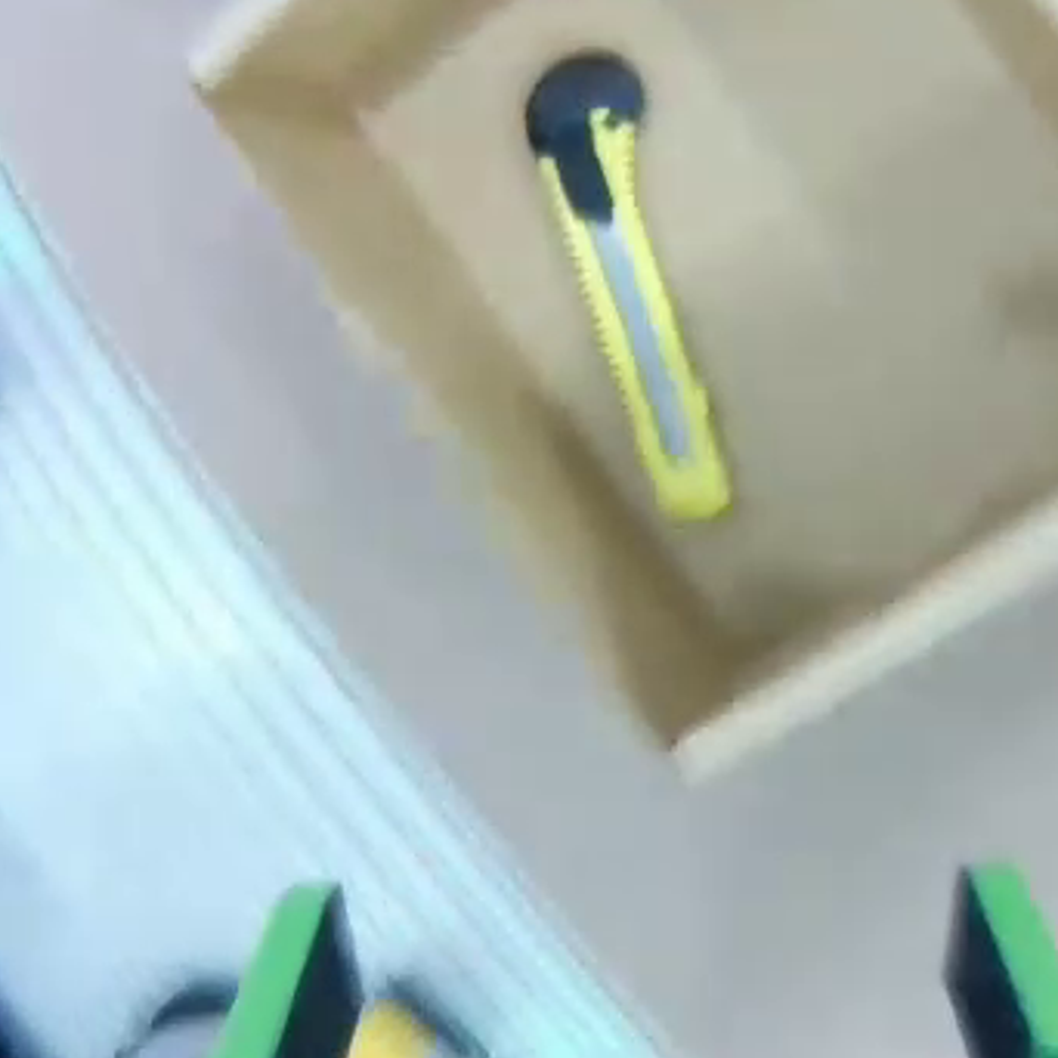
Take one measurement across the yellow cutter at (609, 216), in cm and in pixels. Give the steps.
True size ≈ 14.8 cm
Edges: (572, 55), (678, 517)
Size in pixels = √((678 - 572)² + (517 - 55)²) = 474 px
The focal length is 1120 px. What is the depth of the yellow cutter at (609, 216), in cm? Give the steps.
Distance = focal length × true size / size in pixels = 1120 × 14.8 / 474 = 35.0 cm
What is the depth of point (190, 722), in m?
0.61
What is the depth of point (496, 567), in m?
0.38
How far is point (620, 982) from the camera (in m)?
0.42
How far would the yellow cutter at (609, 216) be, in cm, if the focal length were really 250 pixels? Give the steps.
Distance = focal length × true size / size in pixels = 250 × 14.8 / 474 = 7.8 cm
